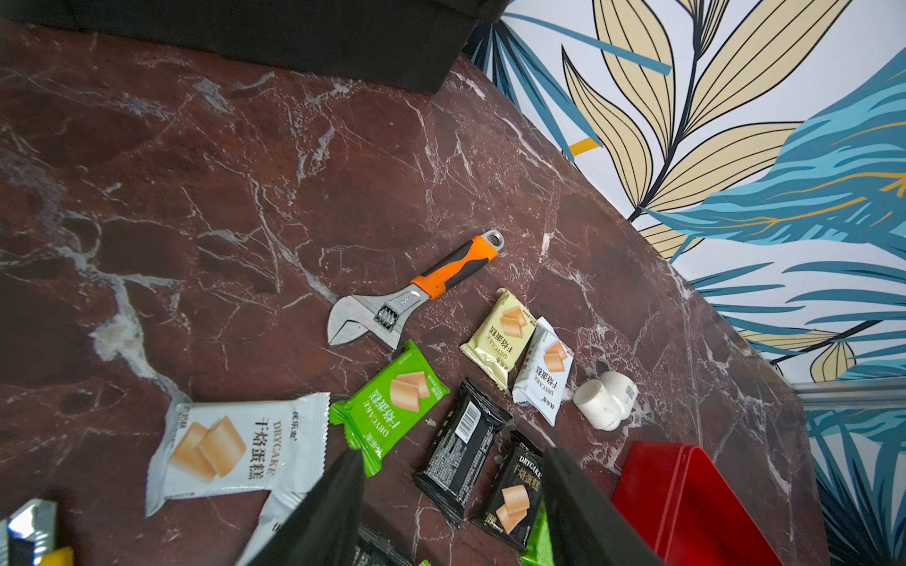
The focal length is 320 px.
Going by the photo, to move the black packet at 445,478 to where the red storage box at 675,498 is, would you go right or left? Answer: right
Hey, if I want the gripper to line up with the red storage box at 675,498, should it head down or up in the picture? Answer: down
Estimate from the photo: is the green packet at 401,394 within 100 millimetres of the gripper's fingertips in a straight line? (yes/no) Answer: no
